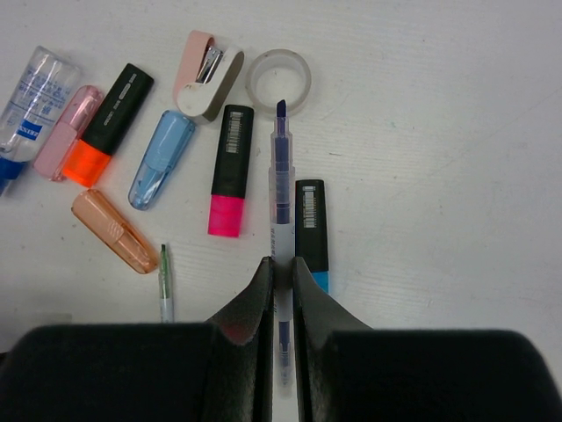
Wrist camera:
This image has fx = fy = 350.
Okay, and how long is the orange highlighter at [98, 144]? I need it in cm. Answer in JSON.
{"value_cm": 10.3}
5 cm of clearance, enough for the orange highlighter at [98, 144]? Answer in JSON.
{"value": true}
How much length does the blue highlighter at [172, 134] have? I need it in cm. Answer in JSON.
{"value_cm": 8.4}
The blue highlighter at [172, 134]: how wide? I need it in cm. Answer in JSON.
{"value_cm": 2.4}
